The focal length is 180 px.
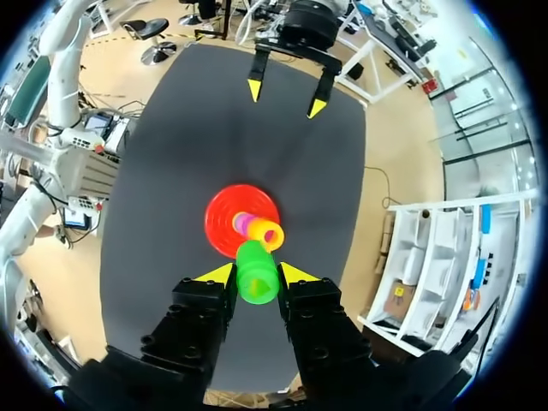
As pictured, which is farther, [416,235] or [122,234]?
[416,235]

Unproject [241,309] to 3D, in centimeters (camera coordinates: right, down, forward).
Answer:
(-5.8, 28.3, 40.3)

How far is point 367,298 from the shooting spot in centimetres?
134.2

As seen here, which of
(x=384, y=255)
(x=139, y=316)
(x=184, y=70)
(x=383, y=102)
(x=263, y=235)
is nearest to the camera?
(x=263, y=235)

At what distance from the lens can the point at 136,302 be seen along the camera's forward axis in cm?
33.9

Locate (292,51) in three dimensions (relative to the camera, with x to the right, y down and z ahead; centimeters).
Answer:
(4.3, -21.9, 19.9)

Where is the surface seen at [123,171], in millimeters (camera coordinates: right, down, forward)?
(-356, -72, 357)

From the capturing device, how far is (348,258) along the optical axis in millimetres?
1310

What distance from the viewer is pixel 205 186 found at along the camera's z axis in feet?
1.334

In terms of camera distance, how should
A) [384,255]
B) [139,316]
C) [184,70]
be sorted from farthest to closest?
1. [384,255]
2. [184,70]
3. [139,316]

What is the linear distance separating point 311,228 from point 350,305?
1.380 metres

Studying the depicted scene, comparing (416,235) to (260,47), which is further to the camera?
(416,235)

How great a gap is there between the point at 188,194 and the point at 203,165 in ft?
0.252

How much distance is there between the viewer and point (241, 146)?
1.417ft

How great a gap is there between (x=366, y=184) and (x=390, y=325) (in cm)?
149.2

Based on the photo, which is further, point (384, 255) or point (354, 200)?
point (384, 255)

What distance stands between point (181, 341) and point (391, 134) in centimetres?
228.1

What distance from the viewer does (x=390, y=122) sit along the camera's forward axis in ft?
5.241

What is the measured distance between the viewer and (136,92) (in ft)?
3.259

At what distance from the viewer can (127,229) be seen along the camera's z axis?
0.353 metres

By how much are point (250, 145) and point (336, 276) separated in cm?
44.1

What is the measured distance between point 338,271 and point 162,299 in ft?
1.623

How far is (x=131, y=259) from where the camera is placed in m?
0.350
